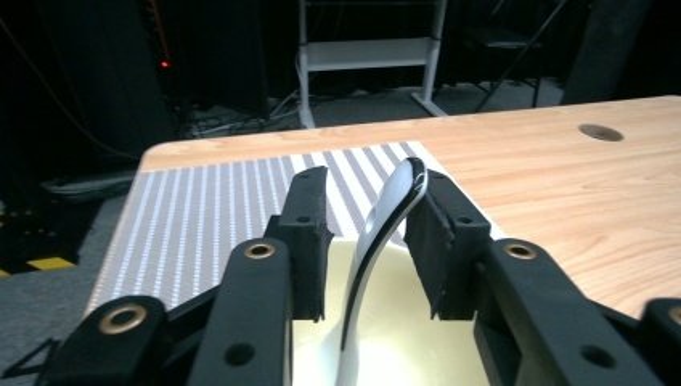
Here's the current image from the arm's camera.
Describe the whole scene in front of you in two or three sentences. My black gripper is over a light wooden table, with a shiny spoon between its fingers and a pale cream surface below. A grey and white striped mat covers the left part of the table, and there is a round hole cover towards the right. Behind the table is a dark area with a white metal frame and some cables on the floor.
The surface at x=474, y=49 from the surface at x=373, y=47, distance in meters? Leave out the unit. 0.53
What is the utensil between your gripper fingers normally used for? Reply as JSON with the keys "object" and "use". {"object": "spoon", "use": "scooping, stirring or eating food"}
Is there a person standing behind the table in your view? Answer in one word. No
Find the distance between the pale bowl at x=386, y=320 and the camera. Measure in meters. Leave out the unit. 0.18
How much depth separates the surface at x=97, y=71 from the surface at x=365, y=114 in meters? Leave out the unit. 0.75
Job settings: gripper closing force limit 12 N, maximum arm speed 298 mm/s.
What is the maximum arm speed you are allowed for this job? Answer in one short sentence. My maximum arm speed for this job is 298 mm/s.
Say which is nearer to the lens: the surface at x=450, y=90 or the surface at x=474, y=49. surface at x=474, y=49
